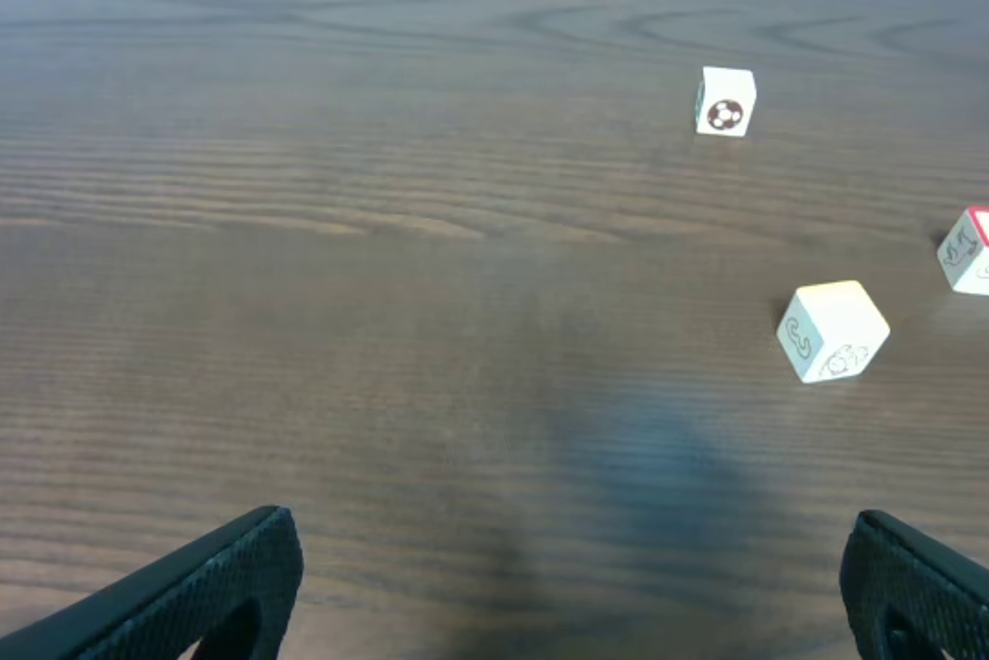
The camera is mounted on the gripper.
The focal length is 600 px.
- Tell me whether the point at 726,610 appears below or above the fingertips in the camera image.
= Below.
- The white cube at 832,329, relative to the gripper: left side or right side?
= right
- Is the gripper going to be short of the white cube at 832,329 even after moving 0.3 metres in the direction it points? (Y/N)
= N.
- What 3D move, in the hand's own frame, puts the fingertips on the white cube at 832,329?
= Right: 0.108 metres, down: 0.032 metres, forward: 0.144 metres.
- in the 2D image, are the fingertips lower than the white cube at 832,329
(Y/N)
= Y.
